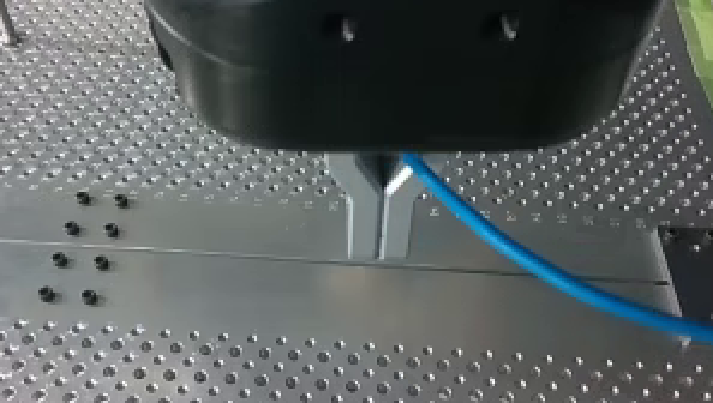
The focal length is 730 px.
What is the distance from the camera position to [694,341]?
517 millimetres

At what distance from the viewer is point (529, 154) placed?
62.9 cm

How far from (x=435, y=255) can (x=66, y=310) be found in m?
0.270

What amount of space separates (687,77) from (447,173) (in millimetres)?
272

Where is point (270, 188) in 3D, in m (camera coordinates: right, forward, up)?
(-0.070, 0.588, 0.011)

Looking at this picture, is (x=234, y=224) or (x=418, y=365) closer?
(x=418, y=365)

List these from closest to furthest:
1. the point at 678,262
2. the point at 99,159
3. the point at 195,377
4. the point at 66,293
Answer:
the point at 195,377
the point at 66,293
the point at 678,262
the point at 99,159

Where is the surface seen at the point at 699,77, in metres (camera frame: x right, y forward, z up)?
(0.324, 0.707, 0.117)

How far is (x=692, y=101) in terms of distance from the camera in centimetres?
68.4

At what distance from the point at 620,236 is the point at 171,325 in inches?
13.62

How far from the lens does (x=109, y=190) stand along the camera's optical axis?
575 mm

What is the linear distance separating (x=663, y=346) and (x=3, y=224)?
0.489 m

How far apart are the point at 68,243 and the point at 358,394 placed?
9.69 inches

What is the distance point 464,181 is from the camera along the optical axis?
1.985 ft

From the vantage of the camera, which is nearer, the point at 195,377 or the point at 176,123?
the point at 195,377

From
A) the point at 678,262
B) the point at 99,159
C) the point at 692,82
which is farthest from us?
the point at 692,82

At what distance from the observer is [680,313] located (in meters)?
0.531

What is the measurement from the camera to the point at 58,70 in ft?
2.188

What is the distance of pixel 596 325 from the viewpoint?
0.521 m

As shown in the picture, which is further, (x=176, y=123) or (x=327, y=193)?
(x=176, y=123)

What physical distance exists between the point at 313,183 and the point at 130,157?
0.508 ft

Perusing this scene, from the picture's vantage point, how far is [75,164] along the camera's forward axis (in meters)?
0.593

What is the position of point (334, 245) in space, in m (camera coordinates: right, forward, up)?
(-0.016, 0.553, -0.034)
